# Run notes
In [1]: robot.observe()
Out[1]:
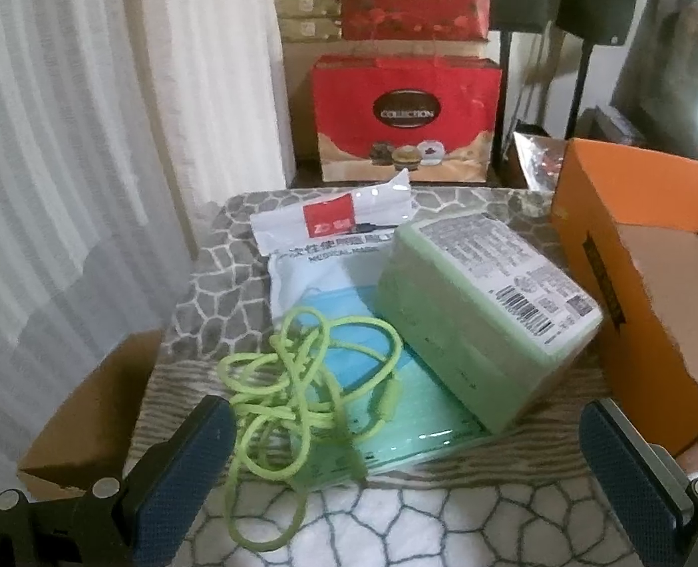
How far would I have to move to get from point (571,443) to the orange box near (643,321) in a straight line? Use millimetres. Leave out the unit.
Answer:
95
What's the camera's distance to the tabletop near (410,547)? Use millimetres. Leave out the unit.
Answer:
200
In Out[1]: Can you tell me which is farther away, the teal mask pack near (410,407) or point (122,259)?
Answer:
point (122,259)
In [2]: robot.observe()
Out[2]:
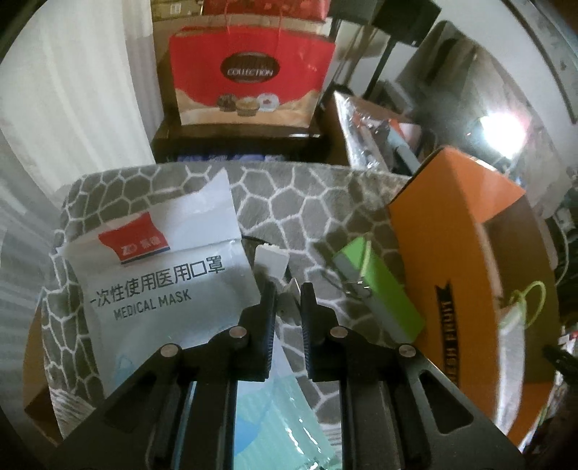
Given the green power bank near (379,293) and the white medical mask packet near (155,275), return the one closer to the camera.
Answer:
white medical mask packet
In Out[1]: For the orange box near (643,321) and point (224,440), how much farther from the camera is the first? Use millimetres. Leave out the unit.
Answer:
102
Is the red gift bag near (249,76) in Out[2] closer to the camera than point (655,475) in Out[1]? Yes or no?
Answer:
No
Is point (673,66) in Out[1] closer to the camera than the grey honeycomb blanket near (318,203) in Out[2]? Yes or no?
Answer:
No
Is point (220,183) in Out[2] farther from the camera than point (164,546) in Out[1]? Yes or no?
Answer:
Yes
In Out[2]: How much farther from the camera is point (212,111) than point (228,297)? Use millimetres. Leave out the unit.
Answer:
311
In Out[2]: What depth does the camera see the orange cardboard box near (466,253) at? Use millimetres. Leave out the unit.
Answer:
115
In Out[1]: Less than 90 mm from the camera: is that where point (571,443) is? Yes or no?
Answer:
No
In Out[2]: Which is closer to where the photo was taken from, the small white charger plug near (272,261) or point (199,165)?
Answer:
small white charger plug near (272,261)
